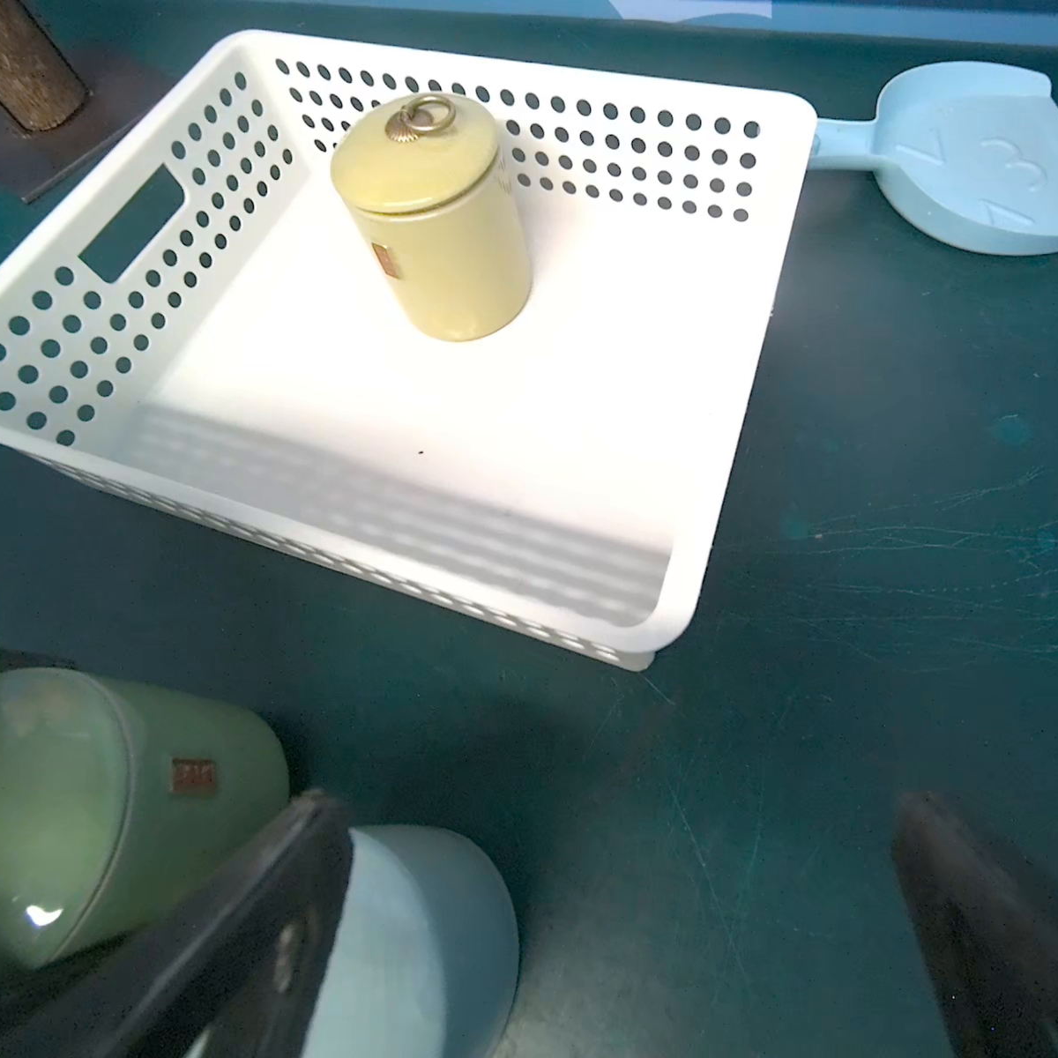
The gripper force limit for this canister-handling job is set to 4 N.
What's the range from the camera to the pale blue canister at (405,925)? 14.9 centimeters
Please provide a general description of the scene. A white plastic basket holding a lidded yellow canister rests on a dark green surface. A green container and a pale blue object lie near the lower left, partly behind a dark gripper finger, and a light blue dustpan-like item with a handle is at the upper right. A second gripper finger is visible at the lower right.
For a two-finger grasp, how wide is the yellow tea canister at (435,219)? 7.2 centimeters
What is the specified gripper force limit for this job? The specified gripper force limit is 4 N.
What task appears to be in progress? Placing canisters into a basket.
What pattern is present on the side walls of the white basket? The side walls are perforated with rows of round holes.
